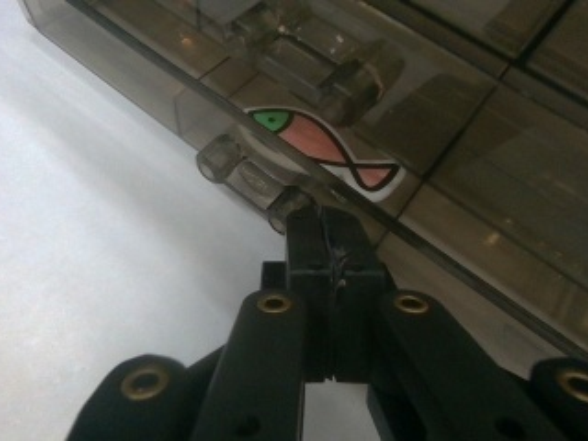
Looking at this photo, what's the depth of the surface at (35, 408)?
Approximately 9.2 cm
How far off is the surface at (61, 162) from the surface at (74, 298)?
Approximately 4.6 cm
How far away from the viewer does the surface at (74, 298) sit?
Approximately 10.5 cm
How far off is the surface at (37, 67) from the surface at (35, 408)?
Approximately 11.4 cm
Need depth of the surface at (13, 155) from the camera.
Approximately 12.2 cm
Estimate the real-world distance between the surface at (70, 364) and the surface at (585, 373).
Approximately 10.6 cm
How far is the surface at (61, 162) from where the picture was taken?
Approximately 12.3 cm
Tell me if the surface at (37, 67) is beyond 20 cm from the camera.
No
